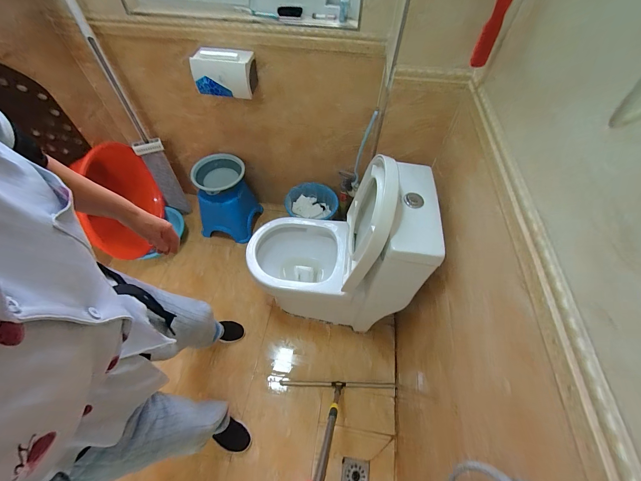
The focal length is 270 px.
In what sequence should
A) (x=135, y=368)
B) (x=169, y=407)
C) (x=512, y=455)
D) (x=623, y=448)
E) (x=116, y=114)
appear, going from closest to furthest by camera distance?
(x=623, y=448) < (x=135, y=368) < (x=512, y=455) < (x=169, y=407) < (x=116, y=114)

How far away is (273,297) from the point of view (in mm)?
1429

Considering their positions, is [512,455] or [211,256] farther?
[211,256]

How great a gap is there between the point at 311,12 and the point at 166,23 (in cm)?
55.8

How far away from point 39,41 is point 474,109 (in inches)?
64.06

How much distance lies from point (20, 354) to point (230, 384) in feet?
3.672

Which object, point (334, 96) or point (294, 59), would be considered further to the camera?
point (334, 96)

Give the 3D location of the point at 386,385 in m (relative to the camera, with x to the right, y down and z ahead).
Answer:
(0.280, 0.617, 1.163)

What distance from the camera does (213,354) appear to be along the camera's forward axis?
1.206 metres

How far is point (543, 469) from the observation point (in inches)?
15.69

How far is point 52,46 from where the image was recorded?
109.4 centimetres

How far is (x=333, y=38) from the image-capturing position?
3.196 feet

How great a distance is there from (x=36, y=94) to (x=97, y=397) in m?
1.250

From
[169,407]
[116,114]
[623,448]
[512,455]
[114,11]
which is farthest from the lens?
[116,114]

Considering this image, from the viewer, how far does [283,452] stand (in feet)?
3.387

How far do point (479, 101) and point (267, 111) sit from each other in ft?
2.881

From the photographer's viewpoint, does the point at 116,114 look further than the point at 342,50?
Yes

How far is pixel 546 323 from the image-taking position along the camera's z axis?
0.406 m

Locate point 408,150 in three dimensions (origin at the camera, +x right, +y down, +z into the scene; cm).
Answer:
(33.3, -34.1, 103.4)

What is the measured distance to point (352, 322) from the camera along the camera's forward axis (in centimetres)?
127.5

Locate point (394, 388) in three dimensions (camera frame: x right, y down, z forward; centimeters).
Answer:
(31.3, 62.9, 115.9)

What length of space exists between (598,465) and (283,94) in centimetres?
132.5

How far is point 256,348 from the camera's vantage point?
125.7 centimetres
